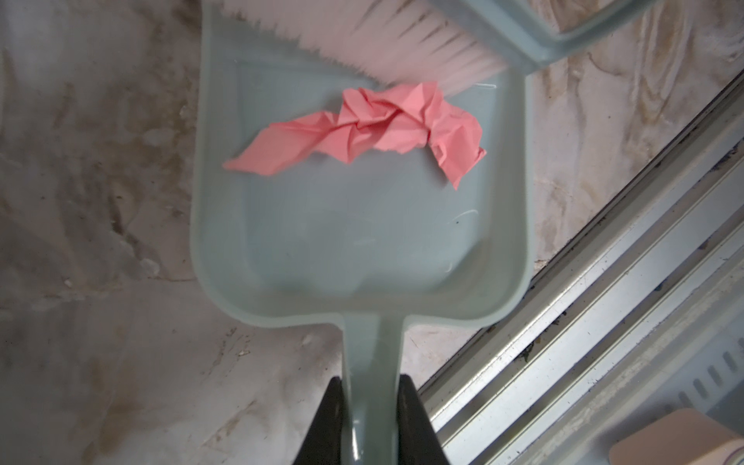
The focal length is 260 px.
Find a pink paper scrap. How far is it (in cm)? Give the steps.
Location: (375, 124)
Opposite edges: (271, 123), (480, 138)
Size in pixels = sqrt((480 - 271)**2 + (138 - 123)**2) = 210 px
True size ~ 8.7 cm
Distance from the camera = focal length * true size / size in pixels = 260 * 8.7 / 210 = 10.8 cm
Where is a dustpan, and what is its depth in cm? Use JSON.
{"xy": [362, 241], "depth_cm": 11.7}
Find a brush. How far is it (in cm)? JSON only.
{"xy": [403, 36], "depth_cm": 8.5}
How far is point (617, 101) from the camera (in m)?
0.127
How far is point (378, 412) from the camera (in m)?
0.081
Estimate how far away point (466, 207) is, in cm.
12.2
